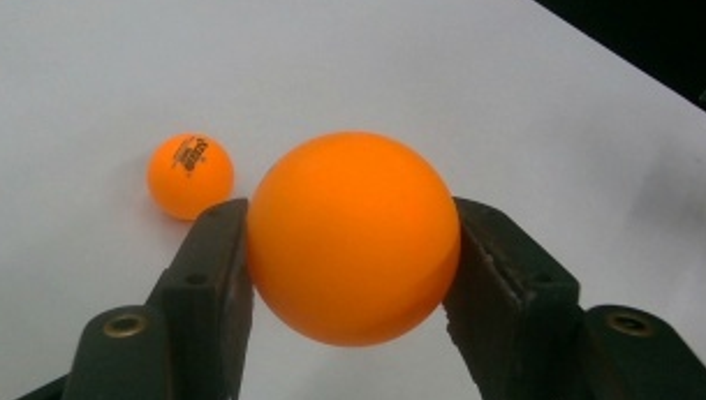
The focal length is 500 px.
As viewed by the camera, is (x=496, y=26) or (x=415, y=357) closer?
(x=415, y=357)

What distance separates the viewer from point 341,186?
72 mm

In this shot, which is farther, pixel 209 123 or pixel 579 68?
pixel 579 68

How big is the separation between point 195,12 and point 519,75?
0.863 ft

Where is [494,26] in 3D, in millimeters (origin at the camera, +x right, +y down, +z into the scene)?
(125, -156, 469)

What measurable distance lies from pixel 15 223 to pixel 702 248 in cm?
41.9

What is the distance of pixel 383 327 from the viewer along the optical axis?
7.7 centimetres

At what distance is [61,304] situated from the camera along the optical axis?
0.634 ft

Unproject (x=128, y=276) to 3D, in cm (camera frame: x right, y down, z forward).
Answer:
(-9.9, 3.4, 21.1)

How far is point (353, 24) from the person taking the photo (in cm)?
39.5

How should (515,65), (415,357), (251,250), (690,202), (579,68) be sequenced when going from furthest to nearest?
1. (579,68)
2. (515,65)
3. (690,202)
4. (415,357)
5. (251,250)

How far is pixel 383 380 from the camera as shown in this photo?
0.736ft

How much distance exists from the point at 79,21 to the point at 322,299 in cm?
30.1

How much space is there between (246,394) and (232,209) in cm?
13.2

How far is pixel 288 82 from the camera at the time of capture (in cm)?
32.7

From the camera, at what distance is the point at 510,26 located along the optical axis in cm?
47.9

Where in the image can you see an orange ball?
(353,236)

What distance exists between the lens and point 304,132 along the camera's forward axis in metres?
0.30
